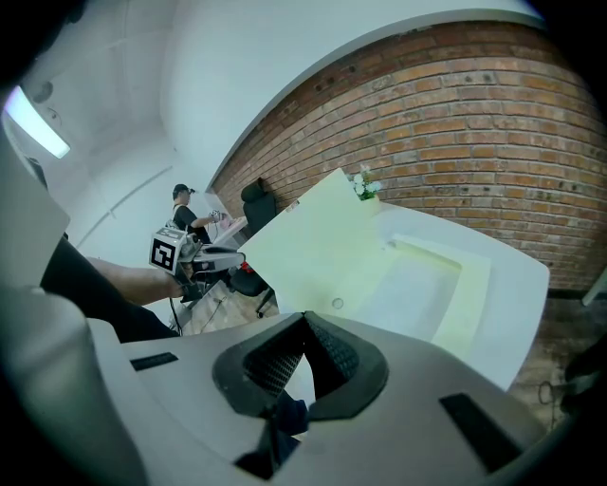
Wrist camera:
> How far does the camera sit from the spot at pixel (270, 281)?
31.4 cm
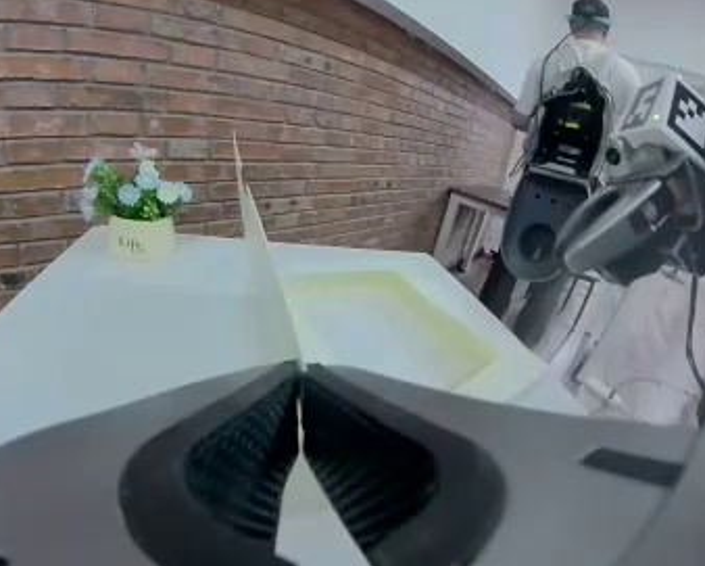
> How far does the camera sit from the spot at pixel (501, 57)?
150.6 cm
